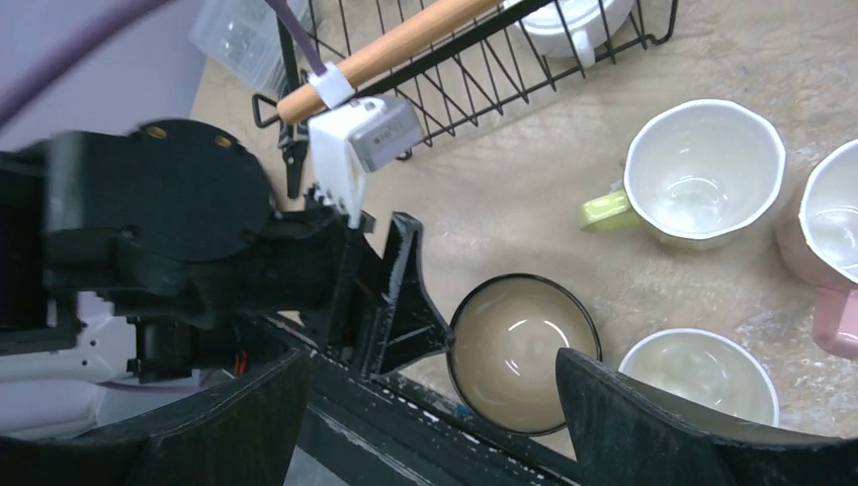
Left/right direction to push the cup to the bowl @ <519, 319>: left.
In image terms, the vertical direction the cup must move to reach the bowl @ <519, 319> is down.
